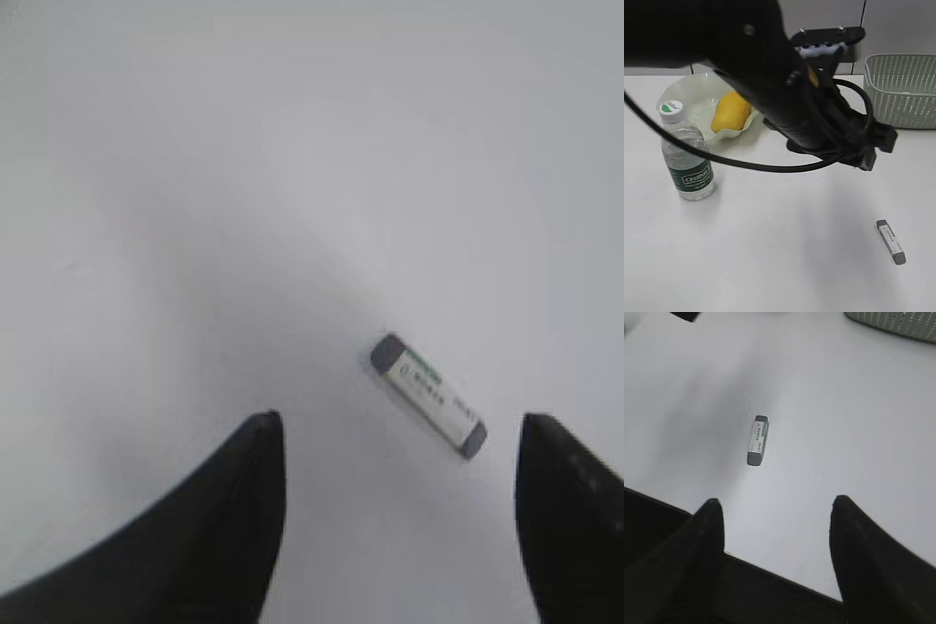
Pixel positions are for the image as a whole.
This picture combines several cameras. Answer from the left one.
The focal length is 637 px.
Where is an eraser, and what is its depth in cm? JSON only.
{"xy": [427, 396], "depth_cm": 26.9}
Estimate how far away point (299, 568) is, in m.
0.249
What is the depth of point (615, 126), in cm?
34.2
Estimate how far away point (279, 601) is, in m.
0.245
